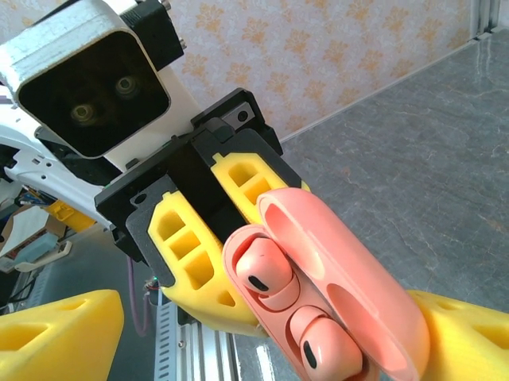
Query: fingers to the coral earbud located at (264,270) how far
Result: Measured from the fingertips, the coral earbud located at (264,270) is 0.5 in away.
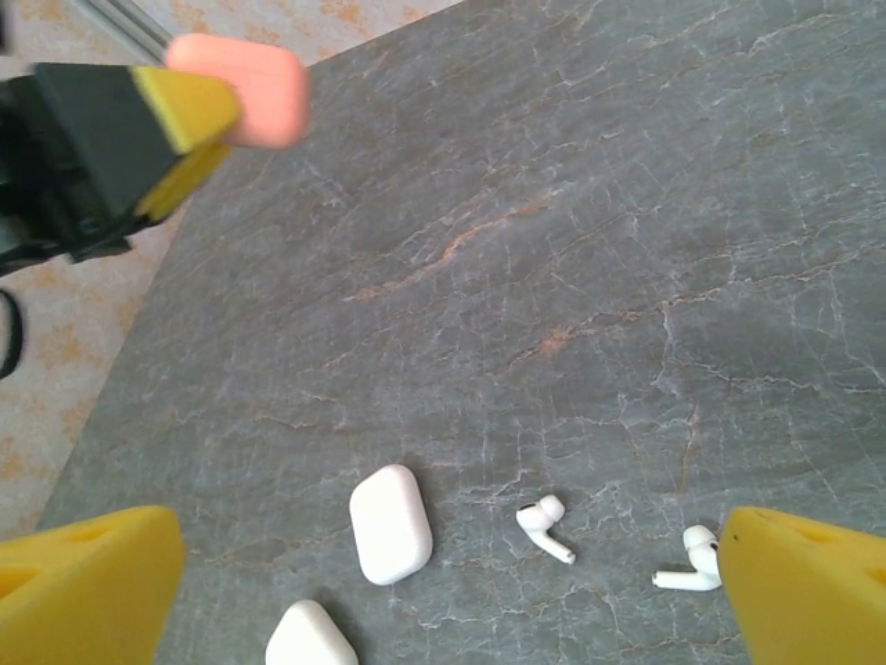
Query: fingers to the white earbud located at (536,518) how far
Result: Measured from the fingertips, the white earbud located at (536,518) is 6.8 in away.
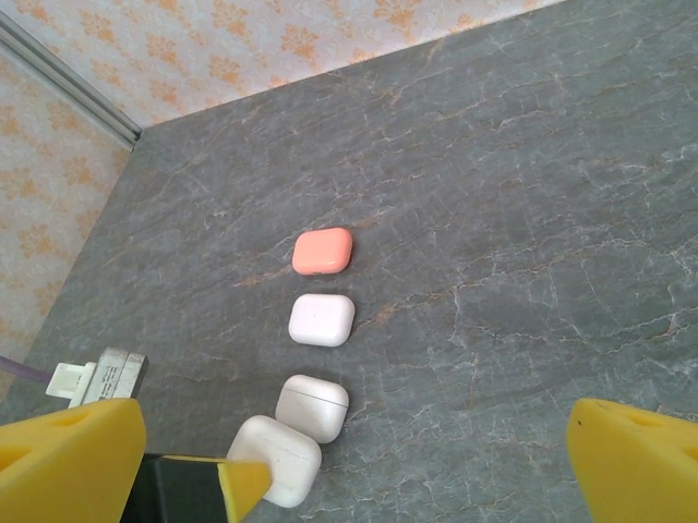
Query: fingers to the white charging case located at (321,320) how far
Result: Measured from the fingertips, the white charging case located at (321,320) is 10.5 in away.
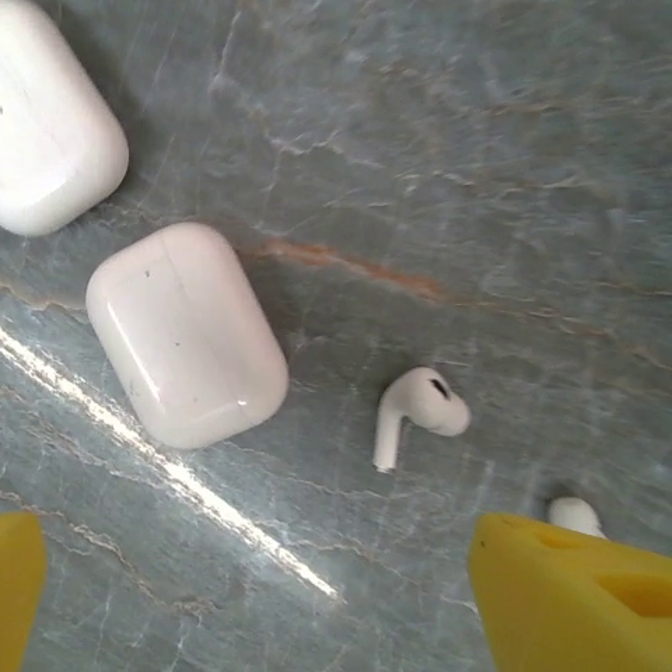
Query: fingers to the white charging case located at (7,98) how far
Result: Measured from the fingertips, the white charging case located at (7,98) is 5.0 in away.
